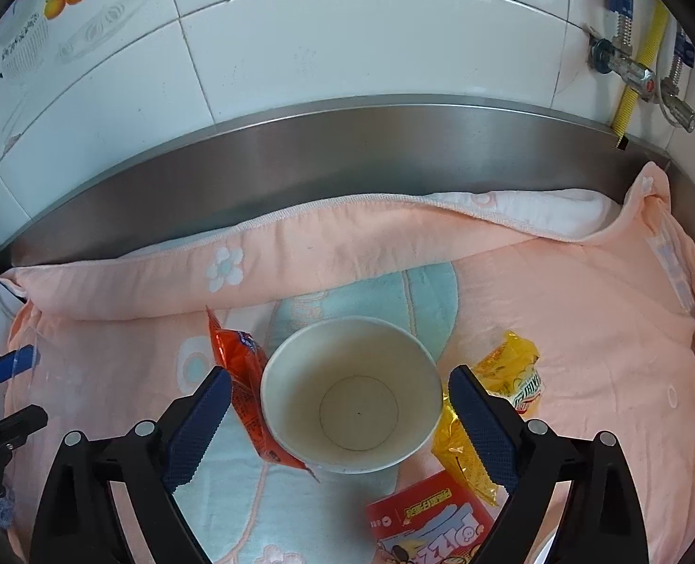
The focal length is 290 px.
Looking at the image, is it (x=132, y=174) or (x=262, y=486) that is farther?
(x=132, y=174)

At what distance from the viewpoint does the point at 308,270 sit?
0.765 ft

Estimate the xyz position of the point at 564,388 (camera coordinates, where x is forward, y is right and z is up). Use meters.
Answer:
(0.169, 0.174, -0.083)

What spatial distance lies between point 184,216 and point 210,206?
0.108ft

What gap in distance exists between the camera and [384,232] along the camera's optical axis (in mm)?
242

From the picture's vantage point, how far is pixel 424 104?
190 mm

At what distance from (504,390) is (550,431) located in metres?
0.096

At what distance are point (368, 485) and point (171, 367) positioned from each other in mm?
184

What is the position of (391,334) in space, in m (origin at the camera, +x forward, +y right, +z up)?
(0.126, 0.020, -0.023)

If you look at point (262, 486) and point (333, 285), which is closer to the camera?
point (262, 486)

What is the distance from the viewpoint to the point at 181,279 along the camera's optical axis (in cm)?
23.5

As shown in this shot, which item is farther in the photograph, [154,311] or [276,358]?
[154,311]

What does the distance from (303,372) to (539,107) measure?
31.2 centimetres

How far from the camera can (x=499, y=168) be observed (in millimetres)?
237

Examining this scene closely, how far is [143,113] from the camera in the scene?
0.561ft

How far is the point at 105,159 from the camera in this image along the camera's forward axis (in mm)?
191

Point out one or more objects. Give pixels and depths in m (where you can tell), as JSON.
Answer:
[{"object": "orange snack wrapper", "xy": [245, 384], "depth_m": 0.134}, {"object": "yellow wrapper", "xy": [502, 379], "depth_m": 0.155}, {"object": "white paper cup", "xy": [352, 393]}]

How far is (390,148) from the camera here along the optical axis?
0.720 ft
